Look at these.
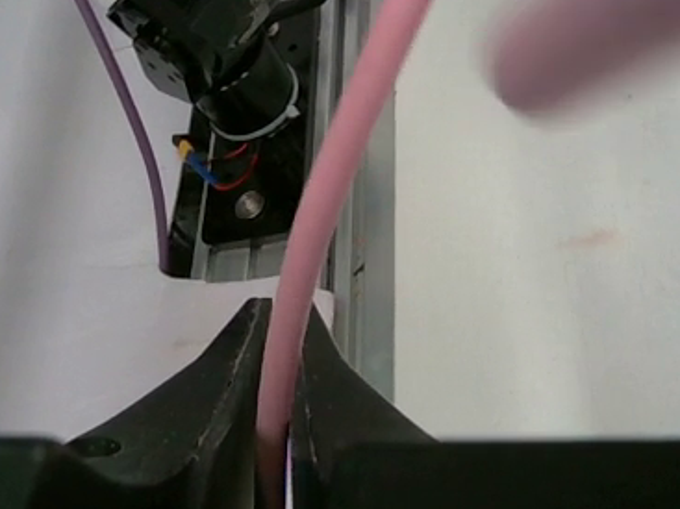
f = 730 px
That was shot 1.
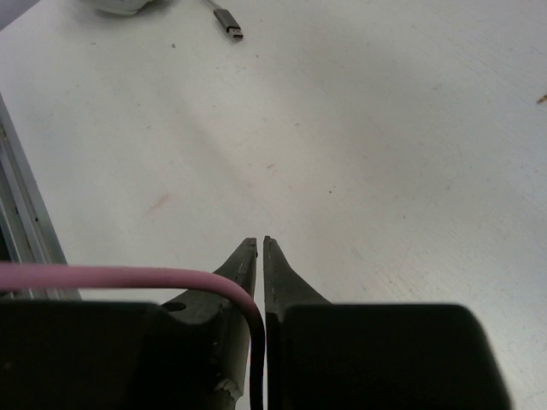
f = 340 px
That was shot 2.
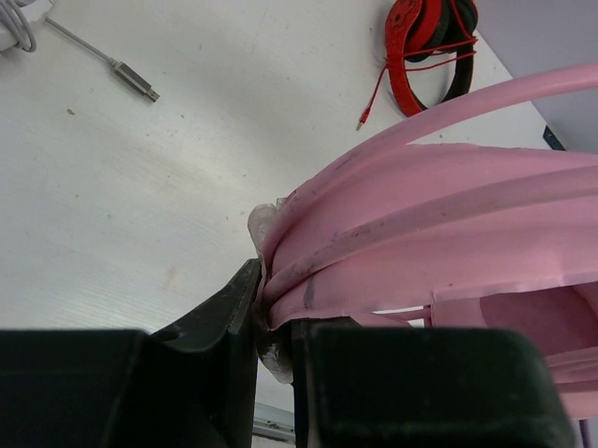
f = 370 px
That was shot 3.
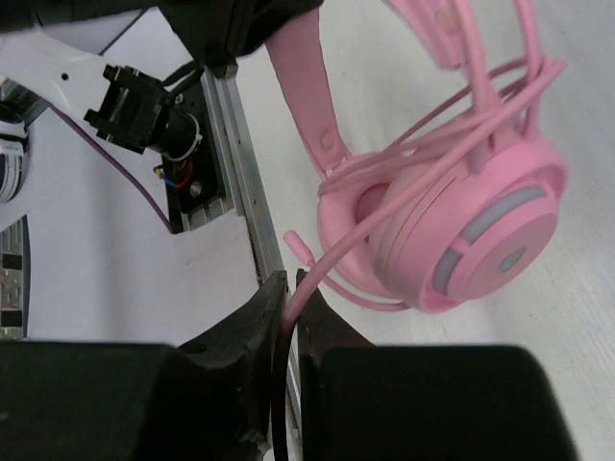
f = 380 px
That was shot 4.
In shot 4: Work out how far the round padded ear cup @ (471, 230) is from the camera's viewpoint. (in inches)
Close to 6.4 inches.
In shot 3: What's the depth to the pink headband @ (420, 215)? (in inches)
Somewhere near 3.3 inches.
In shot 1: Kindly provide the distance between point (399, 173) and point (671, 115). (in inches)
It's about 5.9 inches.
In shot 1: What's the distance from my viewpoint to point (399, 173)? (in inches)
Maybe 17.0 inches.
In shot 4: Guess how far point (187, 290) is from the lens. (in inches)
Somewhere near 18.4 inches.
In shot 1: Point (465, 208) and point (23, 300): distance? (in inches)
Looks like 12.5 inches.
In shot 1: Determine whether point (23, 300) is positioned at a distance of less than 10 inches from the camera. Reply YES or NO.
NO.
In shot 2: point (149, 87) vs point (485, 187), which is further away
I think point (149, 87).
